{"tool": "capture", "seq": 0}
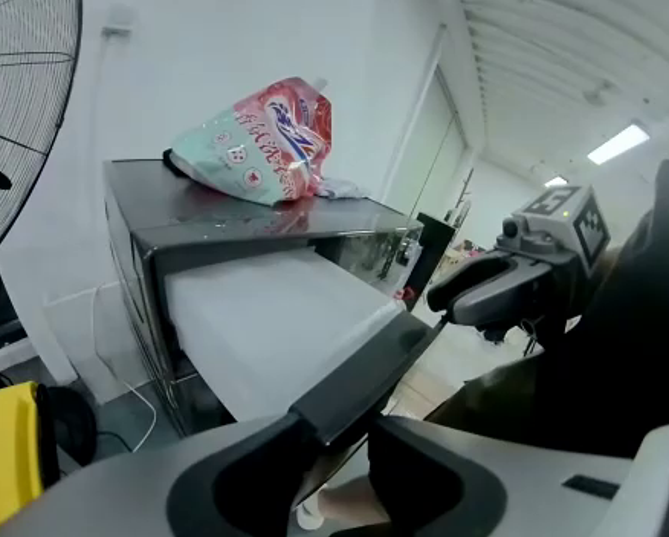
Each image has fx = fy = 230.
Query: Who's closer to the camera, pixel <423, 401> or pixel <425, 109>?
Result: Pixel <423, 401>.
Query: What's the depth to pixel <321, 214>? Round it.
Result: 32 cm.
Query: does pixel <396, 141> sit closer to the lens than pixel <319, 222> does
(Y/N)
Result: N.
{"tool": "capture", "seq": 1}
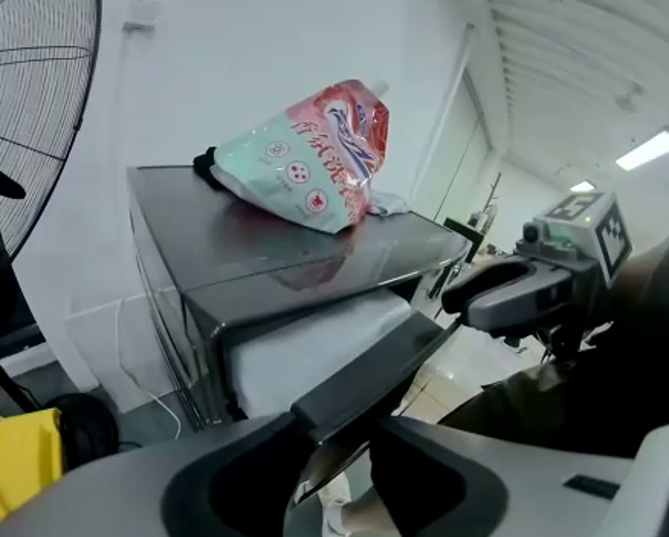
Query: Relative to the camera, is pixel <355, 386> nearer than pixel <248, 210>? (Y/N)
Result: Y.
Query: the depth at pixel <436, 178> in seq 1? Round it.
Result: 257 cm.
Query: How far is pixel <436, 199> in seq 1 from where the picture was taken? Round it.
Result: 293 cm.
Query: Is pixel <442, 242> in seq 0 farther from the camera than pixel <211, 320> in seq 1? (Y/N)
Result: Y.
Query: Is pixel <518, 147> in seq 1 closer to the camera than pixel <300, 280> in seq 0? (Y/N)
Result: N.
